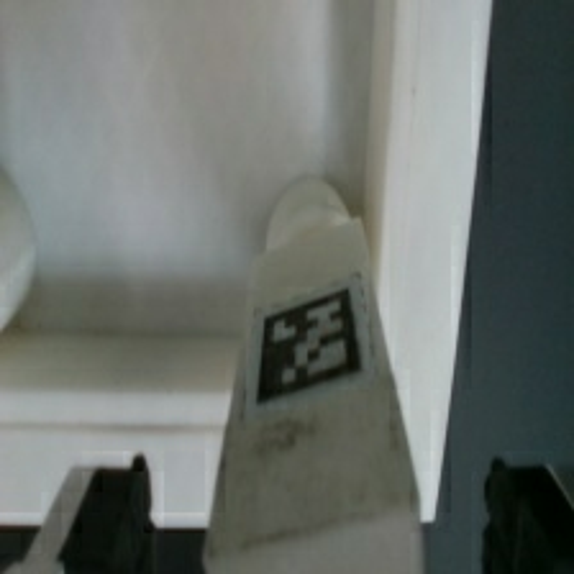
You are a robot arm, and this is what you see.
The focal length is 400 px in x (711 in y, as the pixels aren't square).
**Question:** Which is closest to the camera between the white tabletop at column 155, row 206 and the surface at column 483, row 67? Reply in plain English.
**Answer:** Comparing the white tabletop at column 155, row 206 with the surface at column 483, row 67, the nearer to the camera is the surface at column 483, row 67.

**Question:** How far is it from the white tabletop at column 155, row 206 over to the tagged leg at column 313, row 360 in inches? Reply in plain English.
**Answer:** From the white tabletop at column 155, row 206 to the tagged leg at column 313, row 360 it is 3.3 in.

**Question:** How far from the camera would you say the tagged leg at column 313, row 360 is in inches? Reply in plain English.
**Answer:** Relative to the camera, the tagged leg at column 313, row 360 sits at a depth of 3.1 in.

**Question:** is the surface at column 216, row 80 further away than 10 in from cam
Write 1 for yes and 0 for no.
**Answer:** 0

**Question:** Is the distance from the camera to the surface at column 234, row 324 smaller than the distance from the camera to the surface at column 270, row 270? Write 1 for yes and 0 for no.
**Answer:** 0

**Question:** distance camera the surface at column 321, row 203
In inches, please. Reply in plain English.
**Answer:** The surface at column 321, row 203 lies at roughly 4.9 in from the camera.

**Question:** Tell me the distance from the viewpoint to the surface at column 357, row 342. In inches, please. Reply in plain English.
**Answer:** The camera is separated from the surface at column 357, row 342 by 3.1 in.

